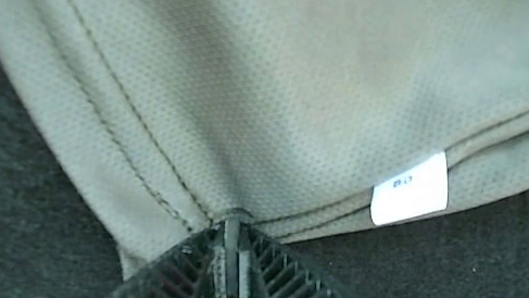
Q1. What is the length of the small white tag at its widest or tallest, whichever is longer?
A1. around 1.0 inches

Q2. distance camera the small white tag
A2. The camera is 6.1 inches from the small white tag.

